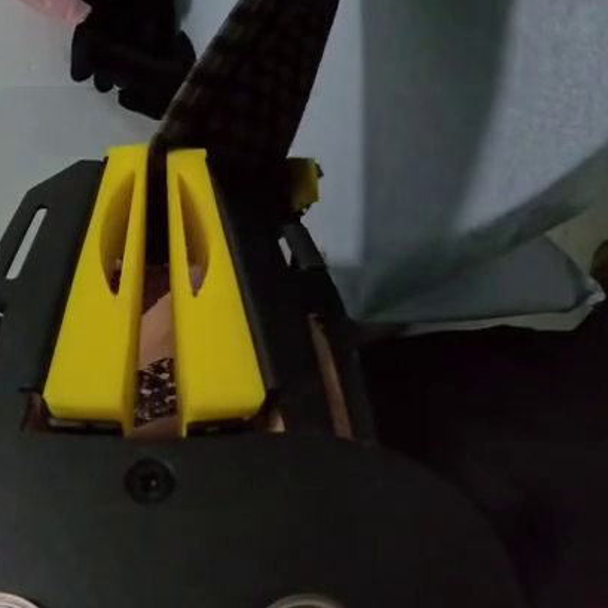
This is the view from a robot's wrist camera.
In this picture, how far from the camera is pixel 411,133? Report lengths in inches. The camera is 17.1in from pixel 411,133.
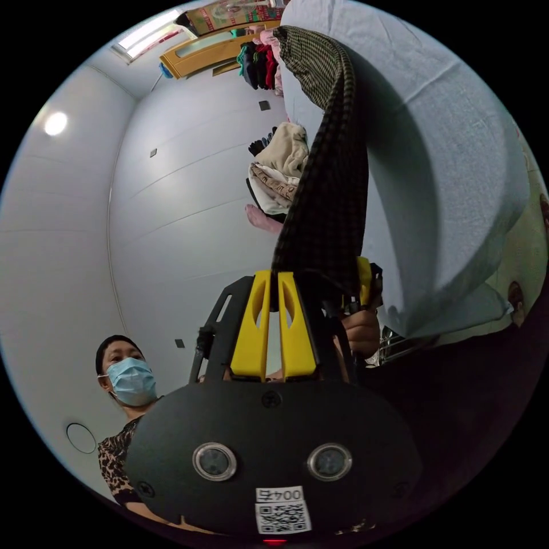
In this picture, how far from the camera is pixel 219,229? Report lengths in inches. The camera is 66.8in from pixel 219,229.
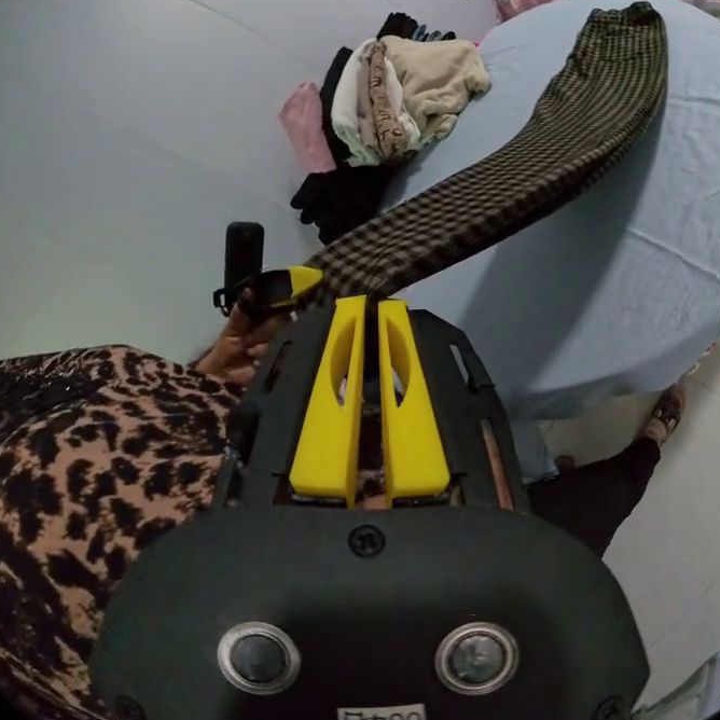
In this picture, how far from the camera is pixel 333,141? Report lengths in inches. The camera is 37.3in from pixel 333,141.
